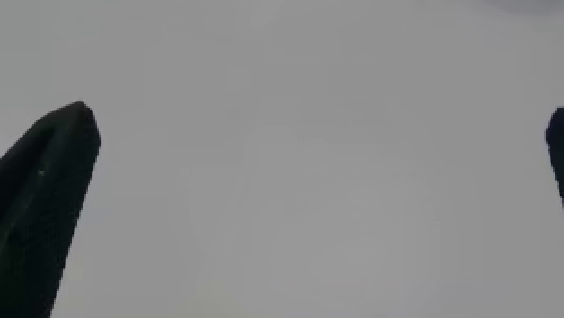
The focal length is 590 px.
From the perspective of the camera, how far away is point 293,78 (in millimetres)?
363

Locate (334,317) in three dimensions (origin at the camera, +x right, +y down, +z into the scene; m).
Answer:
(0.023, 0.067, 0.250)

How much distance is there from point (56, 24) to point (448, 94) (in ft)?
0.848

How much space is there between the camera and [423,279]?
0.877 ft

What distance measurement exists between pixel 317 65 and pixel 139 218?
15.9 cm

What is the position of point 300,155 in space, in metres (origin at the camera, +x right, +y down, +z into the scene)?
(0.010, -0.002, 0.317)

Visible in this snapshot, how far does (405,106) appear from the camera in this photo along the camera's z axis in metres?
0.353

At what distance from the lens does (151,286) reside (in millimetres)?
253

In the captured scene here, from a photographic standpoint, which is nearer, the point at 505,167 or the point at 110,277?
the point at 110,277

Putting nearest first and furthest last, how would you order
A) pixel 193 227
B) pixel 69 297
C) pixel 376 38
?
pixel 69 297 → pixel 193 227 → pixel 376 38

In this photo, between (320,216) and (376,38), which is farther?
(376,38)

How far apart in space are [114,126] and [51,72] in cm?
6.3

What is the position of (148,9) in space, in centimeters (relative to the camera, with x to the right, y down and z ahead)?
(-9.3, -10.4, 40.4)

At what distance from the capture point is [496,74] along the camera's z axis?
38.5 cm

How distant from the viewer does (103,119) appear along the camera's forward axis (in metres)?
0.323

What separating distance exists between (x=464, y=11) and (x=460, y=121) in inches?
5.07

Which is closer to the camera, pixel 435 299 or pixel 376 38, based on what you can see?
pixel 435 299

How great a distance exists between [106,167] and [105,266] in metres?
0.060

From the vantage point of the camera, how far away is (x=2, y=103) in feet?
1.068

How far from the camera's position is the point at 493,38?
0.414 m

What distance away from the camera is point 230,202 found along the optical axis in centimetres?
28.9

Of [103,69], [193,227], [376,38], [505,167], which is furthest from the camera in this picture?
[376,38]

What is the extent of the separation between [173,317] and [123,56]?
18.5cm
